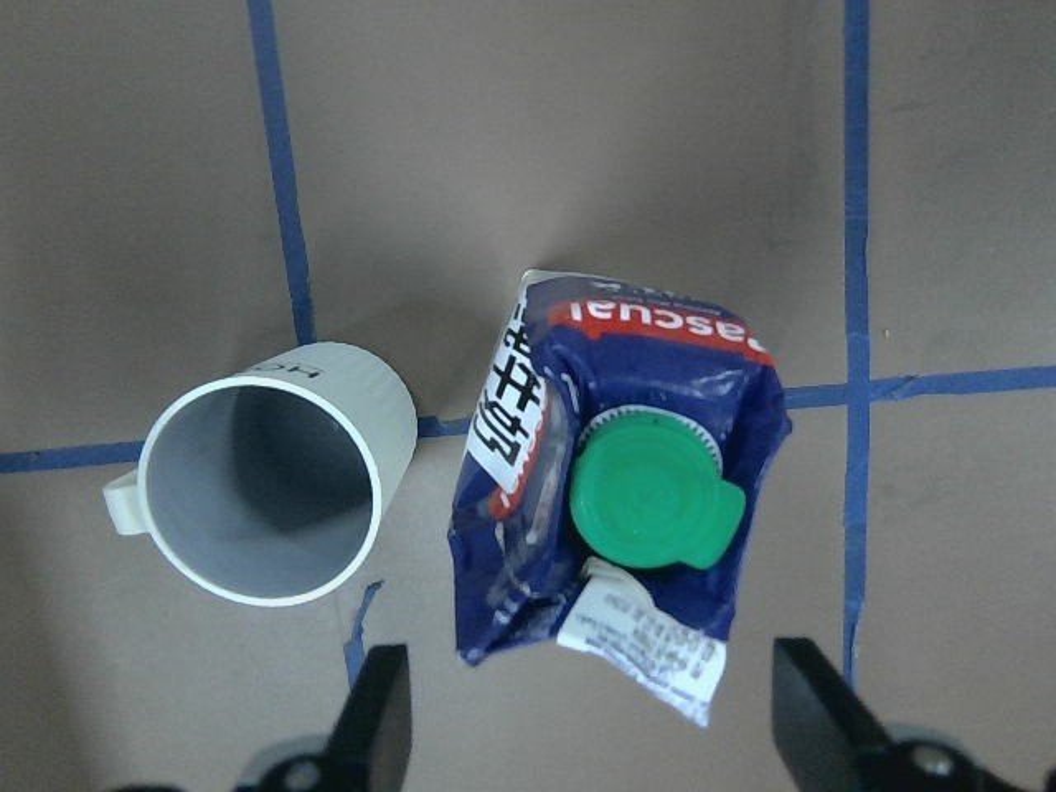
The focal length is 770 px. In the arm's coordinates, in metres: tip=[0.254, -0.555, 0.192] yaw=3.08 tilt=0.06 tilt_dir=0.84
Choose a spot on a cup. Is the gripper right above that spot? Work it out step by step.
Cup: pixel (264, 479)
Spot straight below the gripper: (573, 453)
Error right in the image ≈ -0.140 m
Error up in the image ≈ -0.006 m
Image right, in the arm's axes = (cos(yaw), sin(yaw)) = (cos(3.08), sin(3.08)) = (-0.998, 0.062)
Image up, in the arm's axes = (-sin(yaw), cos(yaw)) = (-0.062, -0.998)
Move = error right · image right + error up · image up = -0.140 · (-0.998, 0.062) + (-0.006) · (-0.062, -0.998) = (0.140, -0.003) m
Target = tip + move = (0.254, -0.555) + (0.140, -0.003) = (0.394, -0.558) m
Length of the move = √(0.140² + (-0.003)²) = 0.140 m
Lined up (within 0.02 m)? 0.140 ≥ 0.02, so no
